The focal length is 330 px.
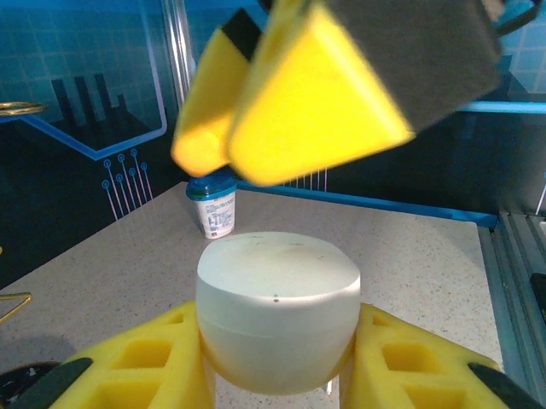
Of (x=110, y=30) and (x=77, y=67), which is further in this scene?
(x=110, y=30)

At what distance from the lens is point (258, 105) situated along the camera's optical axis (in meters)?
0.069

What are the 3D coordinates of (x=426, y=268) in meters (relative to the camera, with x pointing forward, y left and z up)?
(0.518, -0.242, -0.102)

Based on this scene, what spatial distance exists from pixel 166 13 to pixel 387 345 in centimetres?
86.3

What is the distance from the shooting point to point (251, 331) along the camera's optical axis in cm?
6.3

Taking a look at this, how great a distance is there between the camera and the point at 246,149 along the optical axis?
76mm

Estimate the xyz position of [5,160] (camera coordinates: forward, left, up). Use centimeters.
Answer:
(51.7, 42.1, 6.8)

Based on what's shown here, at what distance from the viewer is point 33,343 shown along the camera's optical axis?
0.427 metres

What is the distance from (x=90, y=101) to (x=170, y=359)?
69.7 cm

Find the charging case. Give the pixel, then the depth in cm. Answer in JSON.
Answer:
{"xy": [277, 311], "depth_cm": 6.2}

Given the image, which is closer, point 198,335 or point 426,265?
point 198,335

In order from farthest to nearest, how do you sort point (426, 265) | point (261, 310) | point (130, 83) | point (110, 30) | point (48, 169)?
point (130, 83), point (110, 30), point (48, 169), point (426, 265), point (261, 310)

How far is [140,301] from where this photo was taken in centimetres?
48.9

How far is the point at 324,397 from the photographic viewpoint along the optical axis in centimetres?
34.3

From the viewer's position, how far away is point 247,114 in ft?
0.234

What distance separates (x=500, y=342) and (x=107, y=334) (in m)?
0.497

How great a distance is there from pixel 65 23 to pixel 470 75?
2.298 feet

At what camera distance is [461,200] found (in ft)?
2.255
